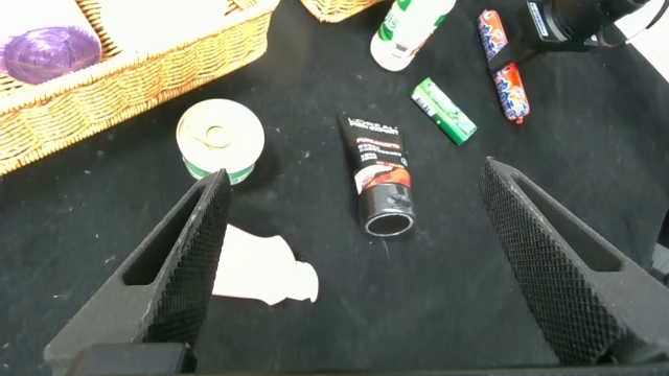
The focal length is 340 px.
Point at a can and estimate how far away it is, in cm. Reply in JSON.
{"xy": [220, 128], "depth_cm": 26.7}
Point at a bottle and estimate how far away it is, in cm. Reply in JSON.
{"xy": [261, 275], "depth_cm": 24.3}
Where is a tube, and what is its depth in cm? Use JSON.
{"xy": [374, 141], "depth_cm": 32.1}
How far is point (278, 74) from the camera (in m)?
0.345
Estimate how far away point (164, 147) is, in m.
0.282
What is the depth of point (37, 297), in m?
0.220
